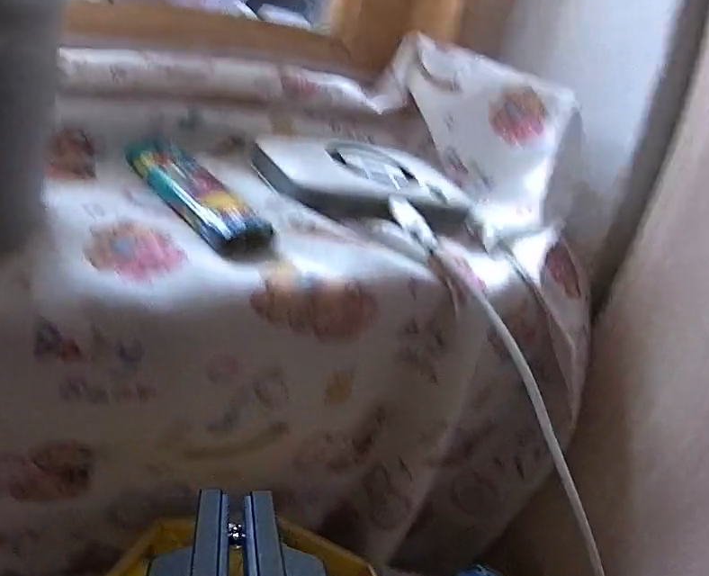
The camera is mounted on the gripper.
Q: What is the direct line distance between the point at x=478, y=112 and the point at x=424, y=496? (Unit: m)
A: About 0.197 m apart.
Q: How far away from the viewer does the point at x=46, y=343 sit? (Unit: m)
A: Close to 0.129 m.
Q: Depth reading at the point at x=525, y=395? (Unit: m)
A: 0.315 m or so.
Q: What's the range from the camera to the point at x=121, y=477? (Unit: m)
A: I'd say 0.178 m.
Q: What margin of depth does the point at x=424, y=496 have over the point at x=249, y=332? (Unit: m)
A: The point at x=424, y=496 sits 0.090 m further back.
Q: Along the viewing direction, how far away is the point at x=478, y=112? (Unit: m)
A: About 0.280 m.
